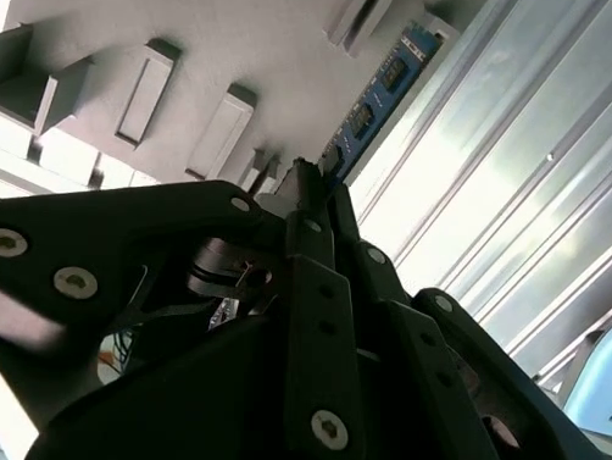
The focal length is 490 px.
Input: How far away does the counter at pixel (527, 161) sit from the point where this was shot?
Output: about 29.1 cm
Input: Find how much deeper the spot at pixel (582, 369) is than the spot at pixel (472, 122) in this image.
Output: about 5.6 cm
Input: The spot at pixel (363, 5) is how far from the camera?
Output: about 22.2 cm
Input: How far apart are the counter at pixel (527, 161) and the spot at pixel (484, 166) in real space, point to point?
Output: about 2.5 cm
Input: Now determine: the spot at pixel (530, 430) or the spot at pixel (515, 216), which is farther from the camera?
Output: the spot at pixel (515, 216)
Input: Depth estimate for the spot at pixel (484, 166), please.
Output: about 29.2 cm
